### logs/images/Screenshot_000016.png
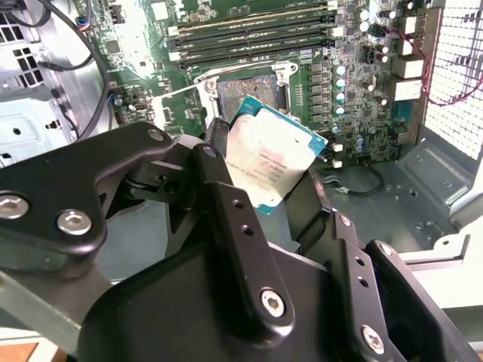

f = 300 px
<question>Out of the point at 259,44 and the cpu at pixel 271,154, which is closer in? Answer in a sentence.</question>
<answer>The cpu at pixel 271,154 is closest.</answer>
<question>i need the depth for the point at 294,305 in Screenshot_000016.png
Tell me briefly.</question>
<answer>Looks like 76 millimetres.</answer>
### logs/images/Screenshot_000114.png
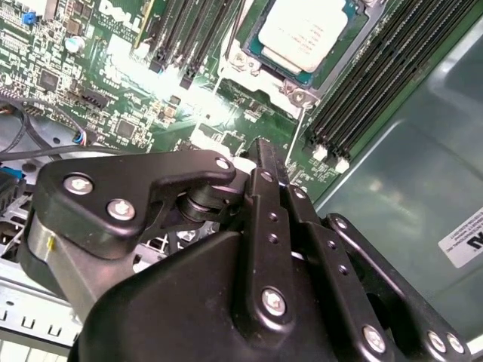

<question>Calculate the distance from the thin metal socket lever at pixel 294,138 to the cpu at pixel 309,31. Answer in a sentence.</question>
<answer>My estimate is 74 millimetres.</answer>
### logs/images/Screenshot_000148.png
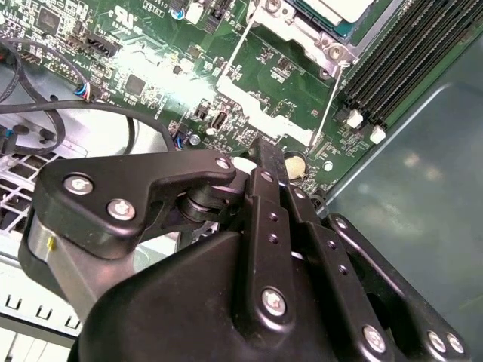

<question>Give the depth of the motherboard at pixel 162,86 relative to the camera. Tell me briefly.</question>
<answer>197 millimetres from the camera.</answer>
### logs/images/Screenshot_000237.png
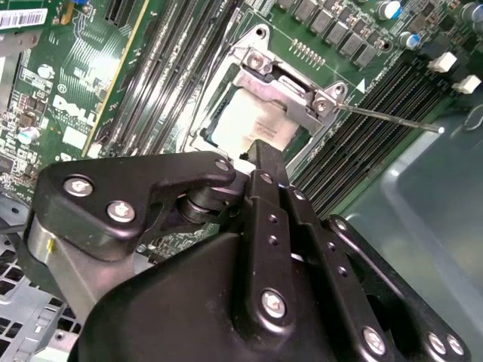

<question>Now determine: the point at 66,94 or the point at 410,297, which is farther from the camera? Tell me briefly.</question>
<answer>The point at 66,94.</answer>
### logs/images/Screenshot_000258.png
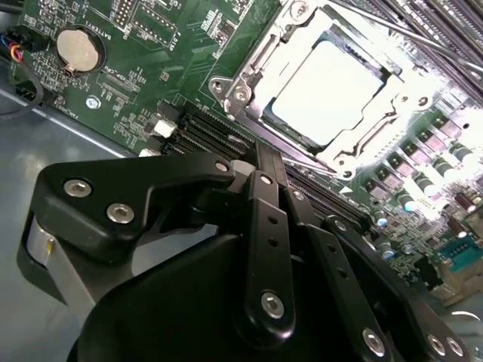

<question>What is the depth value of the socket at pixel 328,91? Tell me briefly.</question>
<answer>151 millimetres, roughly.</answer>
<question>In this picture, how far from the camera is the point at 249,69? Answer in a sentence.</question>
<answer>The camera is 149 millimetres from the point at 249,69.</answer>
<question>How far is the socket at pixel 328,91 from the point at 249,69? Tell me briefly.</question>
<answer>approx 41 millimetres</answer>
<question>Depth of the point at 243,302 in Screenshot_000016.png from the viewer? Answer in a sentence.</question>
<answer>The depth is 63 millimetres.</answer>
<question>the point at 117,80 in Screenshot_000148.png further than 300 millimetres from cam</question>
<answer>no</answer>
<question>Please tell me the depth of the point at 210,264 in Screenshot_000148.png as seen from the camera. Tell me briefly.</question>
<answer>Depth: 76 millimetres.</answer>
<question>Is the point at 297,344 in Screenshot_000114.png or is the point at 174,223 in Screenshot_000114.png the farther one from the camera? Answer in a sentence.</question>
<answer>I think the point at 174,223 in Screenshot_000114.png.</answer>
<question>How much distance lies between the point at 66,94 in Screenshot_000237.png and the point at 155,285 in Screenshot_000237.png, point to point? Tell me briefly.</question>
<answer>163 millimetres or so.</answer>
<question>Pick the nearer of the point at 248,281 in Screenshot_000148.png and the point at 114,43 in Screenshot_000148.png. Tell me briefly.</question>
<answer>The point at 248,281 in Screenshot_000148.png, it seems.</answer>
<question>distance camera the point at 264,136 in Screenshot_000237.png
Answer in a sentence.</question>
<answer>It's about 185 millimetres away.</answer>
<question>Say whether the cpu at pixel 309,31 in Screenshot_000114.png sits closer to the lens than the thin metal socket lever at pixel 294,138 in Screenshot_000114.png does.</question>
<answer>yes</answer>
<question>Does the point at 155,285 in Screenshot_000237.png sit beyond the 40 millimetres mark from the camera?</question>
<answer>yes</answer>
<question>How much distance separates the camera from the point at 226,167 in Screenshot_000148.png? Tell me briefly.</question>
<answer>119 millimetres from the camera.</answer>
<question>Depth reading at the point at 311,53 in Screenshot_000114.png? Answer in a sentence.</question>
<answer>That's 186 millimetres.</answer>
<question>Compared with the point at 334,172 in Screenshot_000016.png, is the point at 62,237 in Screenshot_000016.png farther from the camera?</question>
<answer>no</answer>
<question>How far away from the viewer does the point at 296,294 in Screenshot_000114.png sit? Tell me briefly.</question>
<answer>Close to 81 millimetres.</answer>
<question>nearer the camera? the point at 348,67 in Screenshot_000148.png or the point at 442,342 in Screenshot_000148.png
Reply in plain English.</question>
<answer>The point at 442,342 in Screenshot_000148.png, by the look of it.</answer>
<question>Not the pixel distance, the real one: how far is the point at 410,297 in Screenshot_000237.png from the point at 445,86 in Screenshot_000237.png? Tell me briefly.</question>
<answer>Straight line: 123 millimetres.</answer>
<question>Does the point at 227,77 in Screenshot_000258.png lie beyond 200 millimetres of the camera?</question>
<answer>no</answer>
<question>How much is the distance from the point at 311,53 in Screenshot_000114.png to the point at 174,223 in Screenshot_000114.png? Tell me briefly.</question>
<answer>About 140 millimetres.</answer>
